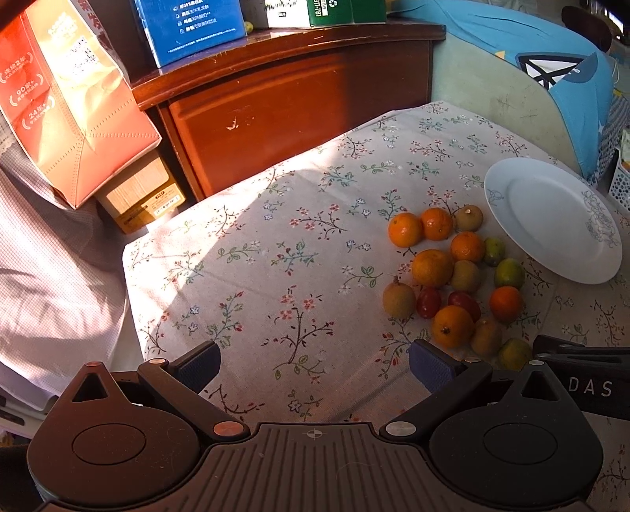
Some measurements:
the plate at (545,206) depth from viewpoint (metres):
0.27
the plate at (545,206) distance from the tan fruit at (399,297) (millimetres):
243
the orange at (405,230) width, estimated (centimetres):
3
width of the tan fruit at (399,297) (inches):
1
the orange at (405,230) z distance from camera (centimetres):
25
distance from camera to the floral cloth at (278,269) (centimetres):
27
